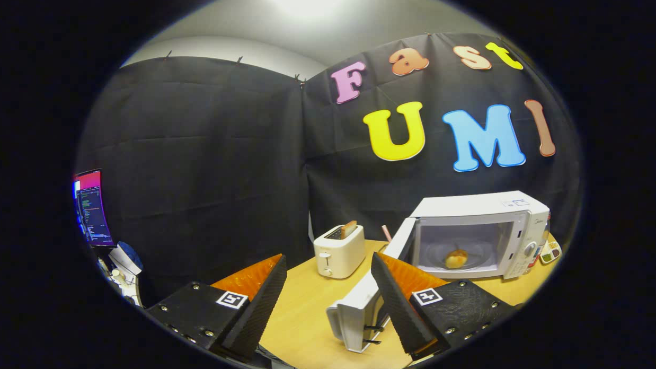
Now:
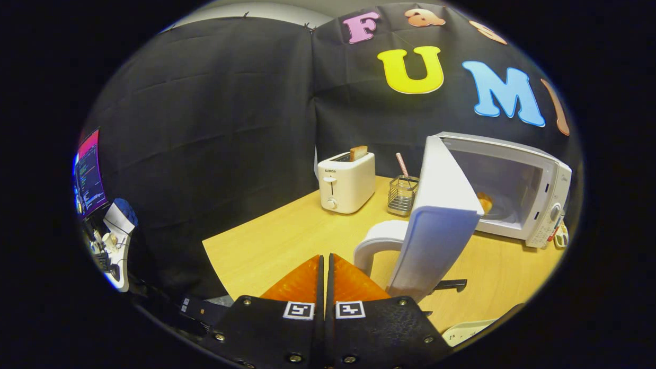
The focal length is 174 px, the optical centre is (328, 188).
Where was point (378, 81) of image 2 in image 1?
[364, 148]
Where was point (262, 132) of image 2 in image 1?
[259, 200]
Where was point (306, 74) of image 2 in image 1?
[298, 140]
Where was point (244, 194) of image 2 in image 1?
[243, 258]
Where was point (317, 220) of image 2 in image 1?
[316, 284]
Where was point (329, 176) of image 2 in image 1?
[324, 252]
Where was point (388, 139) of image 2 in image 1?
[375, 205]
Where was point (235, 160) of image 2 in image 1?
[235, 226]
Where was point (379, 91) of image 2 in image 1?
[365, 159]
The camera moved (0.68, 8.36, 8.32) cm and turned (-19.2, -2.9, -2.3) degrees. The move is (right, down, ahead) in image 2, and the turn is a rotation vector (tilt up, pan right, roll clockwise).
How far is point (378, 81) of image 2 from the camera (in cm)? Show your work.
Match in image 1: (364, 148)
Lens distortion: too large to triangulate
Depth ≈ 65.7 cm
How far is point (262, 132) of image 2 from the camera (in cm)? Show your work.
Match in image 1: (259, 200)
Lens distortion: too large to triangulate
Depth ≈ 75.1 cm
